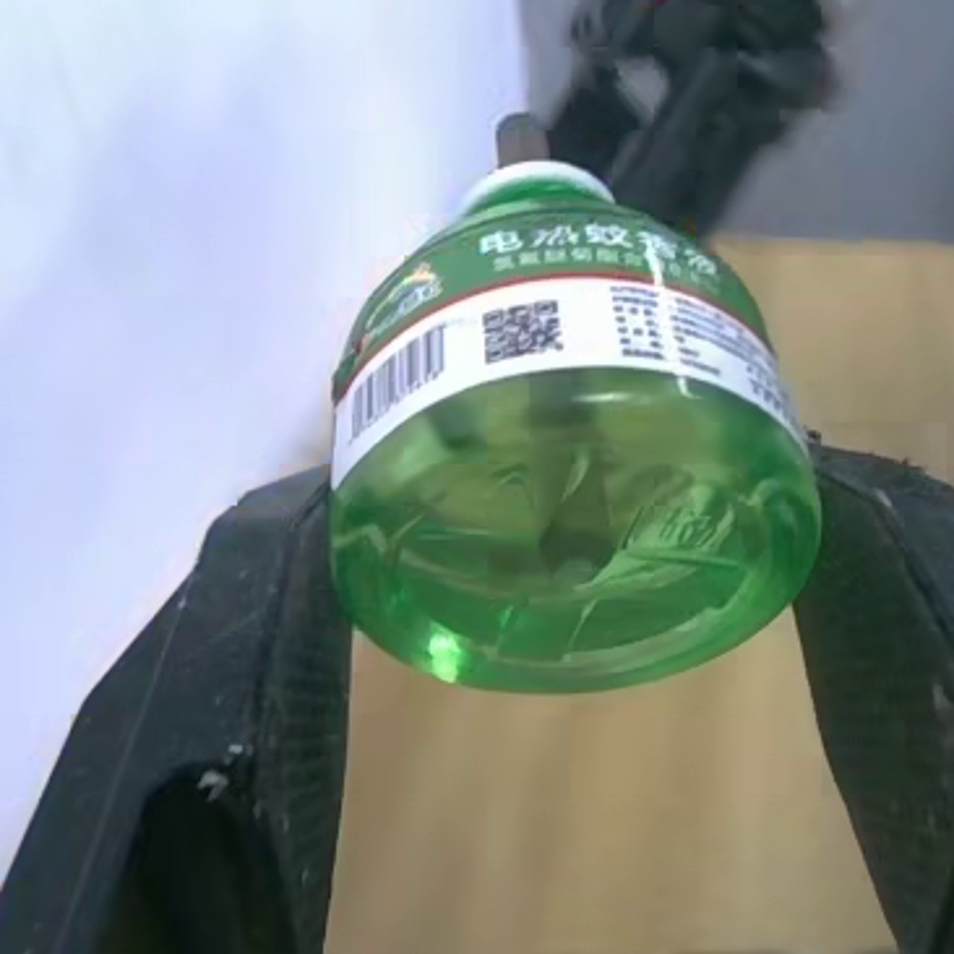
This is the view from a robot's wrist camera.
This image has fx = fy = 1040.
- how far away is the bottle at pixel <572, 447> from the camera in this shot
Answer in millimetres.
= 76
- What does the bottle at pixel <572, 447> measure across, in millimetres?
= 39
